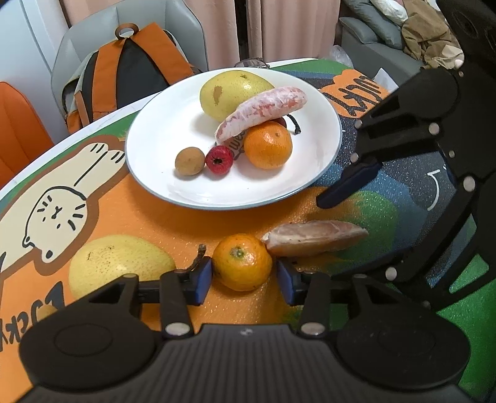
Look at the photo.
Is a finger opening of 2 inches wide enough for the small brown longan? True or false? True.
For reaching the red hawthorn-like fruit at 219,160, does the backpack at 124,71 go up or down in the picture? Down.
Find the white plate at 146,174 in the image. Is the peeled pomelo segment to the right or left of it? Right.
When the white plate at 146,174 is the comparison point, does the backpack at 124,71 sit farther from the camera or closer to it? Farther.
